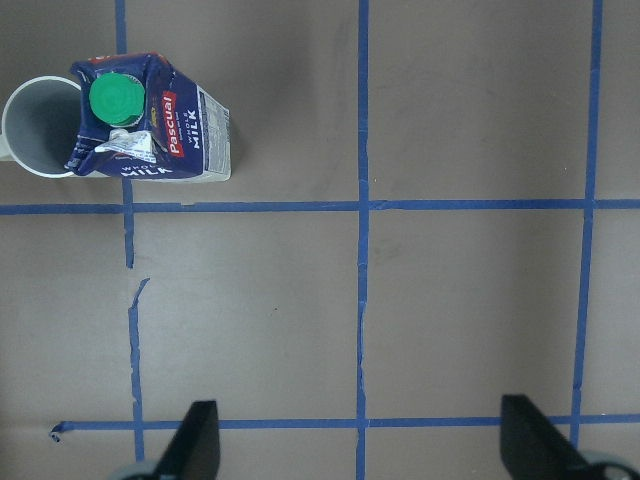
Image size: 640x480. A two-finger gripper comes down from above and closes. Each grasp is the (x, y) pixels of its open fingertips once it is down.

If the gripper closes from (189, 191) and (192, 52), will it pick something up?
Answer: No

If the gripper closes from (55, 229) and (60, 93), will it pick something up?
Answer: No

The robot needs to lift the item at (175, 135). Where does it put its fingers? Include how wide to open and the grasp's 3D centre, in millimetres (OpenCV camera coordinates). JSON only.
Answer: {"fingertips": [[98, 184], [101, 46]], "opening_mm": 90, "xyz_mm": [-150, -80, 305]}

